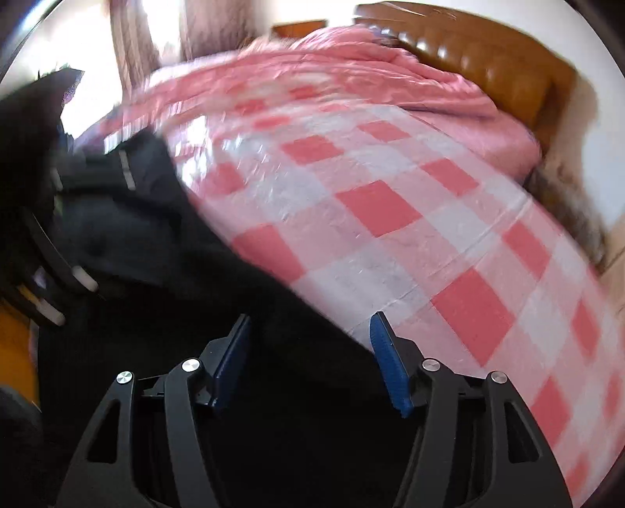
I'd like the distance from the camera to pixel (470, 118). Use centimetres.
About 65.2 centimeters.
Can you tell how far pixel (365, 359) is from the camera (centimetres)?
About 11.1 centimeters.
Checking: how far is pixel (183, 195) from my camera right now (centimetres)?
About 18.1 centimeters.
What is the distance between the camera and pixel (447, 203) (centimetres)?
About 19.4 centimeters.
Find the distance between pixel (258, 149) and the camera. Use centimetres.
About 25.5 centimeters.
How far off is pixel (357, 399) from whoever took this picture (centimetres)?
About 10.3 centimeters.
